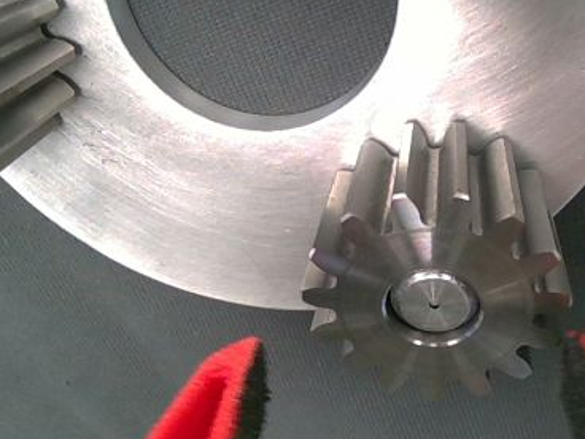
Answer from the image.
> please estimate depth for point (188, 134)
Point (188, 134) sits about 11.7 centimetres away.
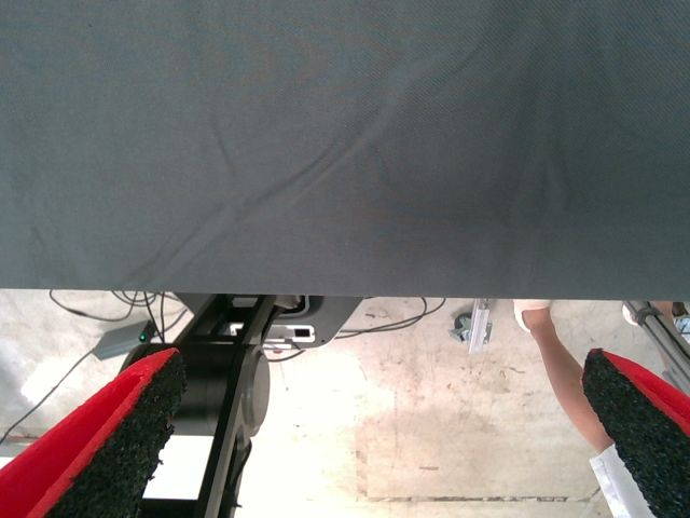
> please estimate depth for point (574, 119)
Point (574, 119) sits about 19.4 centimetres away.
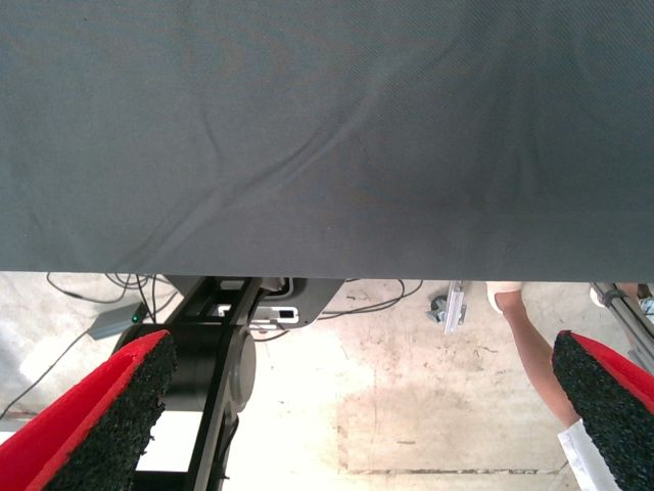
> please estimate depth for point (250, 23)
Point (250, 23) sits about 17.3 centimetres away.
